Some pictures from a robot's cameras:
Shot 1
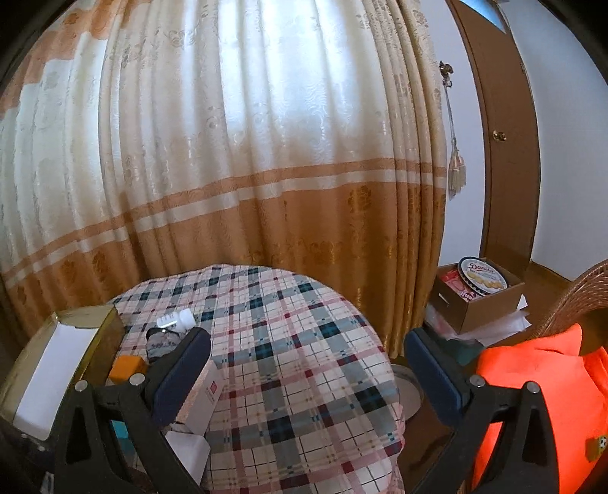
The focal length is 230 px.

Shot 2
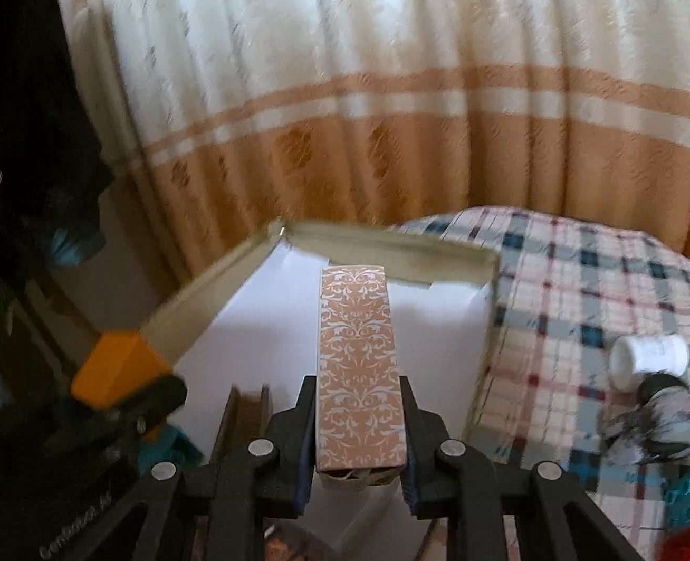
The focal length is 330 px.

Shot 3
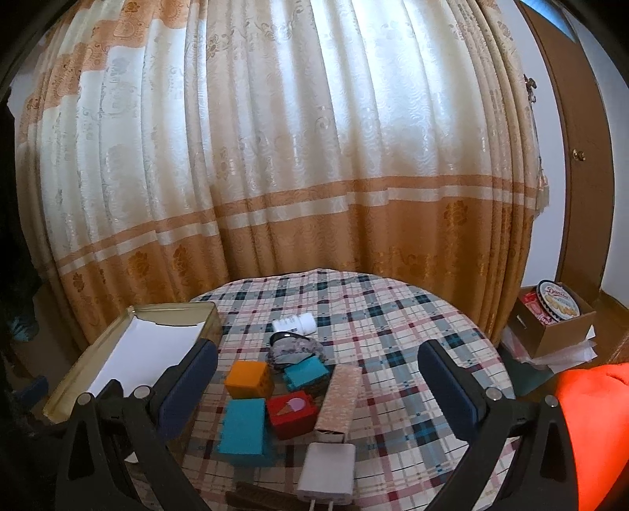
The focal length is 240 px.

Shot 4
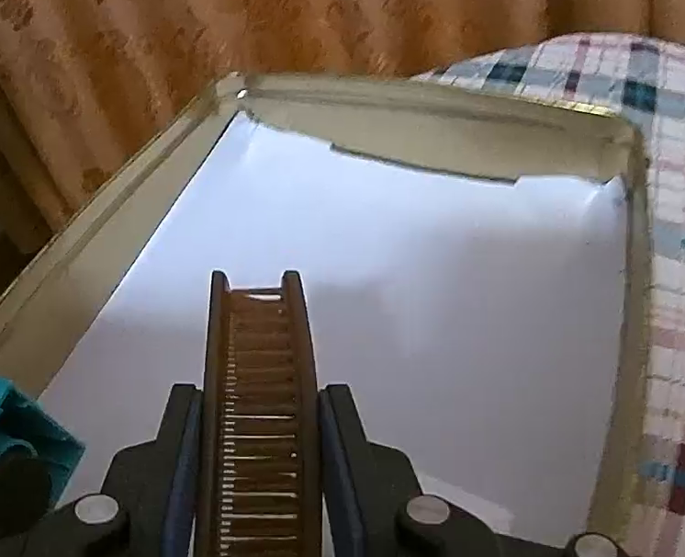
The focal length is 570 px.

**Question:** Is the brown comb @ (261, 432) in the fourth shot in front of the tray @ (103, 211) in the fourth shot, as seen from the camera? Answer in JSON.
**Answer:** {"result": true}

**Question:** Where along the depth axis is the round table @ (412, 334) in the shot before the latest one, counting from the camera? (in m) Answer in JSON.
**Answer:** {"result_m": 0.299}

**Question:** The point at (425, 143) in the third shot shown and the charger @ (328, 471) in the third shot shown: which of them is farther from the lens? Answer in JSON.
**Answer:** {"result": "point at (425, 143) in the third shot shown"}

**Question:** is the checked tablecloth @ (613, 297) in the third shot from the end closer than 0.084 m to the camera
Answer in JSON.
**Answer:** {"result": false}

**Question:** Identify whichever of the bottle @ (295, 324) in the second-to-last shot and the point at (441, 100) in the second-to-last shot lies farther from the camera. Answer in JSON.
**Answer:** {"result": "point at (441, 100) in the second-to-last shot"}

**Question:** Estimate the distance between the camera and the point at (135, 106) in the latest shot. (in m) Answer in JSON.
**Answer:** {"result_m": 0.786}

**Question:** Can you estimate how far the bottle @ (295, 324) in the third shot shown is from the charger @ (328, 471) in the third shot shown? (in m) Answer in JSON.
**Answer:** {"result_m": 0.204}

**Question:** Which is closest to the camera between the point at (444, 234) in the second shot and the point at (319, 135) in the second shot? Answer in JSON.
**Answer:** {"result": "point at (444, 234) in the second shot"}

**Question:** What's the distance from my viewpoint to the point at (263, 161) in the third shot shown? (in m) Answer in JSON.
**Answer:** {"result_m": 0.487}

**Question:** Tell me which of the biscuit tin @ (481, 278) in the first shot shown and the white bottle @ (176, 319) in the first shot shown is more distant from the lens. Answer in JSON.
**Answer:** {"result": "biscuit tin"}

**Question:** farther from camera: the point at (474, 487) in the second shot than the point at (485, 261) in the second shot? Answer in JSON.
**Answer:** {"result": false}

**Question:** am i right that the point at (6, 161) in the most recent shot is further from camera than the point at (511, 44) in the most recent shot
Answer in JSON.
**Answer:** {"result": true}

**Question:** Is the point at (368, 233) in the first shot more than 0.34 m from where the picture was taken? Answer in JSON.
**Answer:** {"result": true}

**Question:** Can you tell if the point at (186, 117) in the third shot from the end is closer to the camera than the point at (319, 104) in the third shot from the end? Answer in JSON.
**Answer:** {"result": false}

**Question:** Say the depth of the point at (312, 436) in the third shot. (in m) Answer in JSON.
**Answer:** {"result_m": 0.190}

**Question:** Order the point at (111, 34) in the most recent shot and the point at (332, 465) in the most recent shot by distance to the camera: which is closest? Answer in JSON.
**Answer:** {"result": "point at (332, 465) in the most recent shot"}

